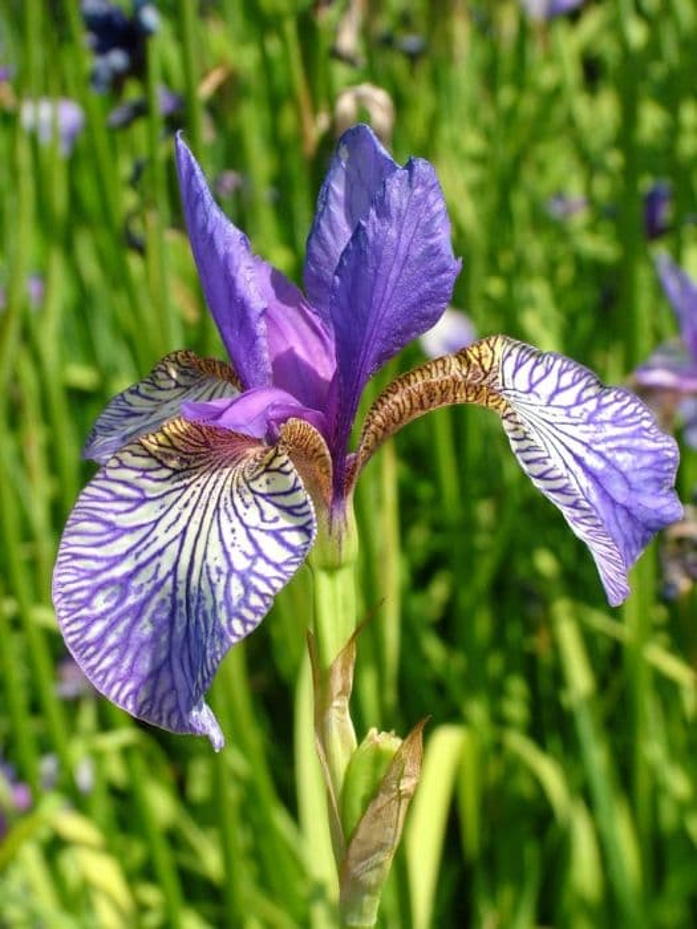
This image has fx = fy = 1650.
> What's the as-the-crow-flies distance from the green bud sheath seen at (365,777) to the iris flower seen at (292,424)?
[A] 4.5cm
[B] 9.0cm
A
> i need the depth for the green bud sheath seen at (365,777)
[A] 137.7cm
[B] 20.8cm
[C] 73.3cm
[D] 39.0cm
B
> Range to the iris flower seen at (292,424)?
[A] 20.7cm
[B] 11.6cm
A
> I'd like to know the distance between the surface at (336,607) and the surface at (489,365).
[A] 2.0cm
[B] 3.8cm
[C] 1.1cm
B
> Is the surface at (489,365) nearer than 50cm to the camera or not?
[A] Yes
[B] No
A
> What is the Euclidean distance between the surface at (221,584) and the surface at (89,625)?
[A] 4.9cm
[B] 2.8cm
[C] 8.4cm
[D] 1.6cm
D
